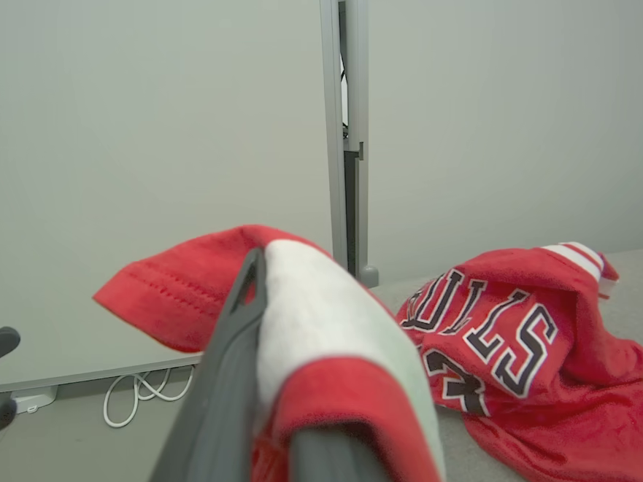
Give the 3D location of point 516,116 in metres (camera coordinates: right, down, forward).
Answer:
(0.367, -0.238, 0.722)

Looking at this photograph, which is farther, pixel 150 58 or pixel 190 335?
pixel 150 58

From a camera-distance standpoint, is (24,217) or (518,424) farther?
(24,217)

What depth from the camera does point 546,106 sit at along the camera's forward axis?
72.7cm

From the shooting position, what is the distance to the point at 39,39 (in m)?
0.499

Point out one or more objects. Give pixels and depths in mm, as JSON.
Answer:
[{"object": "garment", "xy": [176, 294], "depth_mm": 99}]

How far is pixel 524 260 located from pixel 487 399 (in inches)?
4.03

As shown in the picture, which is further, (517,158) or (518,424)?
(517,158)

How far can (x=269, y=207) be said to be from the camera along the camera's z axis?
688 mm

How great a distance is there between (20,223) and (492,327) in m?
0.753

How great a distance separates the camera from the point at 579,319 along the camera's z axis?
246 millimetres

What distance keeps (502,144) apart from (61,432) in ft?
3.530

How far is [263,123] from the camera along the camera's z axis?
0.629m

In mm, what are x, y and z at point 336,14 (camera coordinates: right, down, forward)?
(23, -375, 593)

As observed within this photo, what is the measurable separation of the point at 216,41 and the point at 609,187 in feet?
2.812

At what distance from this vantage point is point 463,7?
0.626 meters

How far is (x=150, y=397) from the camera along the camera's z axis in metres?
0.763

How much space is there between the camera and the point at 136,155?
59.6 centimetres
